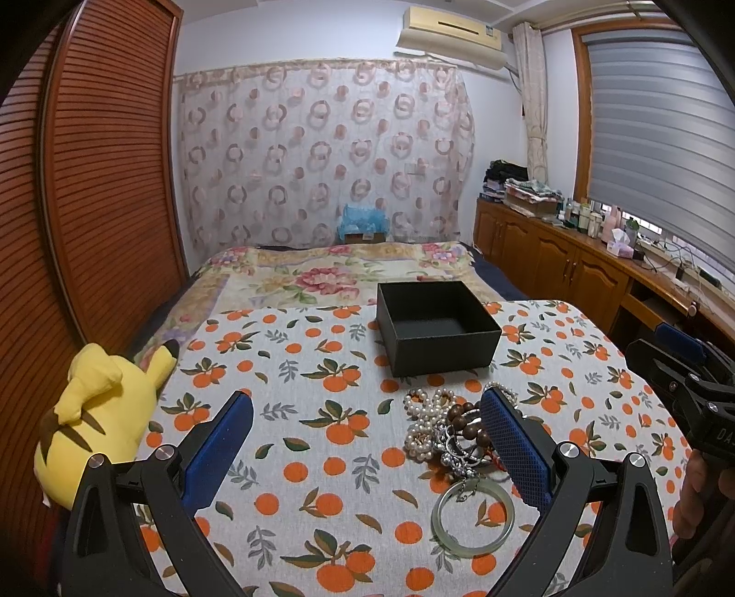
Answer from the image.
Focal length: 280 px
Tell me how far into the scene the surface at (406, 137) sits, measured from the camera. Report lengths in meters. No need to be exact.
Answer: Approx. 1.84 meters
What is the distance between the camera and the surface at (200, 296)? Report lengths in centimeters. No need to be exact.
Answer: Approx. 95 centimeters
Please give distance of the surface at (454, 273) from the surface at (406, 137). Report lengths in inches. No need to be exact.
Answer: Approx. 50 inches
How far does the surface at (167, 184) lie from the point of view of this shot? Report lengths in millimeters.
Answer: Approx. 918 millimeters
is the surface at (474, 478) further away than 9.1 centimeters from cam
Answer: Yes
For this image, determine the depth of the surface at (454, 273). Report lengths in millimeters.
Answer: Approx. 1295 millimeters
